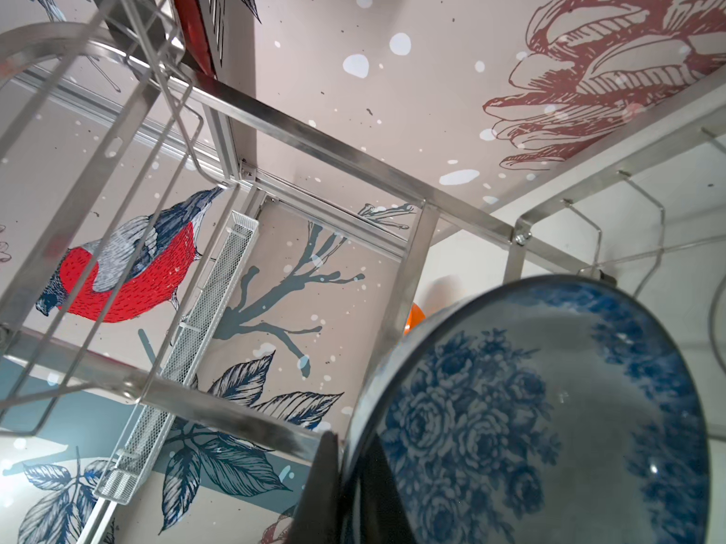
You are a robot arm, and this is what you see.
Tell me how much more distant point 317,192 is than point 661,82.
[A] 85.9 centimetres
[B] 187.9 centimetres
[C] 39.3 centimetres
C
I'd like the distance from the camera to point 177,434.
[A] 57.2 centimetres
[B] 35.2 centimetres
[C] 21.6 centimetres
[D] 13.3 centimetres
A
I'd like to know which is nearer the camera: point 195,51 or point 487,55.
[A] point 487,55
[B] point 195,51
B
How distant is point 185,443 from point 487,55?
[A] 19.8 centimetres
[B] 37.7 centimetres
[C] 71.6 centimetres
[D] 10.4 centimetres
C
